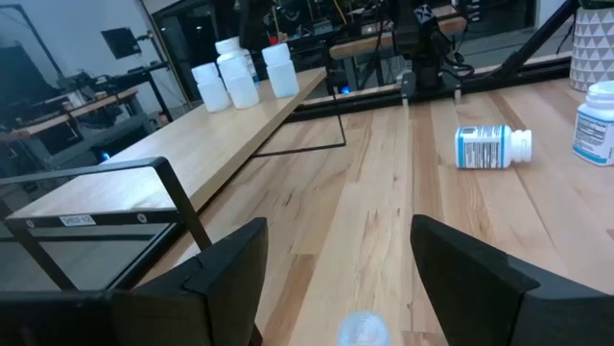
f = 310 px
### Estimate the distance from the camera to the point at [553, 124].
~45.4 centimetres

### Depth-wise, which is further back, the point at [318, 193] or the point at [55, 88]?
the point at [55, 88]

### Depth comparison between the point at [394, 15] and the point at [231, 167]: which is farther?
the point at [394, 15]

